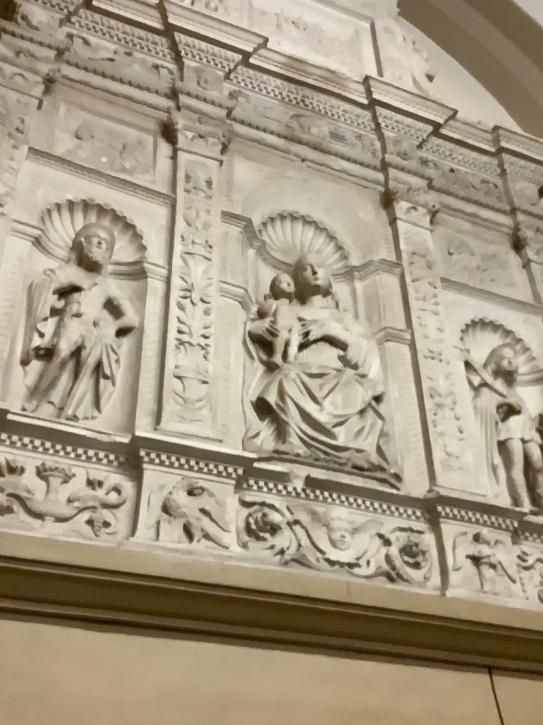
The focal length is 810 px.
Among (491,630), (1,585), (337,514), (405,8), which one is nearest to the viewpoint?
(1,585)

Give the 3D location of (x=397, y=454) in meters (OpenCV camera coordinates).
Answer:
(0.35, 0.25, 2.21)

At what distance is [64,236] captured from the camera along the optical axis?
2.24 metres

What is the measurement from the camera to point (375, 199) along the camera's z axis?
2941 millimetres

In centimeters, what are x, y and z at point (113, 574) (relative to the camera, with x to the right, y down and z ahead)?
(-30, 41, 155)

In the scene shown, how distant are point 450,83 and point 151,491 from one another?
2855mm

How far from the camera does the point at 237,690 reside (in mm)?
1574

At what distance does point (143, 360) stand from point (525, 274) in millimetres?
1586

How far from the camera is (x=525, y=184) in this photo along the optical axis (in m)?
3.31

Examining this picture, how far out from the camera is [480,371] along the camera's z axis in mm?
2585

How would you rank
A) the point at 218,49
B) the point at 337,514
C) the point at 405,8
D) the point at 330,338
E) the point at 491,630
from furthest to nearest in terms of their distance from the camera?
the point at 405,8 → the point at 218,49 → the point at 330,338 → the point at 337,514 → the point at 491,630

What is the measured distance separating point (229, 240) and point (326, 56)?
1223mm

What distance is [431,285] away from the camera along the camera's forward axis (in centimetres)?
273

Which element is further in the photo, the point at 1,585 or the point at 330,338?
the point at 330,338

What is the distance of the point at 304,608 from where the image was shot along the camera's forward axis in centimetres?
167

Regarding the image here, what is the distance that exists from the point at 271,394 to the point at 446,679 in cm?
84

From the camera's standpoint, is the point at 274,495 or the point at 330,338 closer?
the point at 274,495

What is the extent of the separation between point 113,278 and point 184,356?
315mm

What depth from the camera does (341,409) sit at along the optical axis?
2.23 metres

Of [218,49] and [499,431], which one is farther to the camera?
[218,49]

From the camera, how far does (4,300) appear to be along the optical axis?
6.59ft

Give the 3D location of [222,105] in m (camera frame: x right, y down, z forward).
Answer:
(-0.17, -0.88, 2.85)

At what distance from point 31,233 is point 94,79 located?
0.75m
